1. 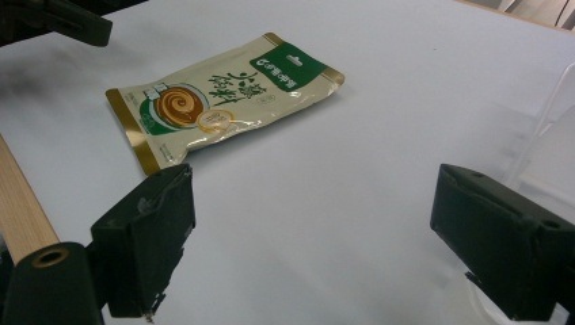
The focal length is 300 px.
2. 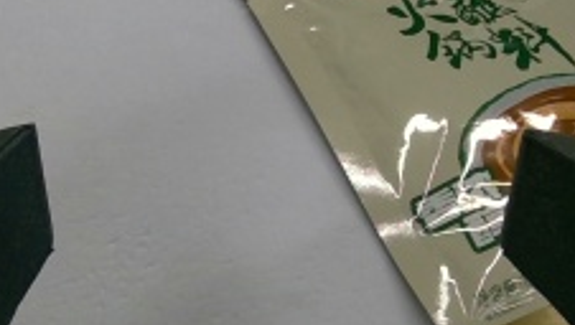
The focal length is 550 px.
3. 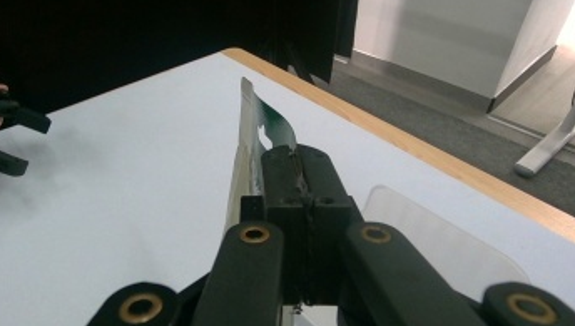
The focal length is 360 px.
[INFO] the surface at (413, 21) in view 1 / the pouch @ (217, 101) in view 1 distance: 27.0 cm.
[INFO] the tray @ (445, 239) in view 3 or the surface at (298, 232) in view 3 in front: The surface at (298, 232) in view 3.
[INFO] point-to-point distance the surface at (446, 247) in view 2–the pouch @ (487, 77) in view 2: 6.0 cm.
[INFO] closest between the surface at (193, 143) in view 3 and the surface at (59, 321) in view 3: The surface at (59, 321) in view 3.
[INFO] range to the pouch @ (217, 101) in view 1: 25.2 cm.
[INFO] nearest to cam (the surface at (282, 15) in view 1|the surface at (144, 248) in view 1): The surface at (144, 248) in view 1.
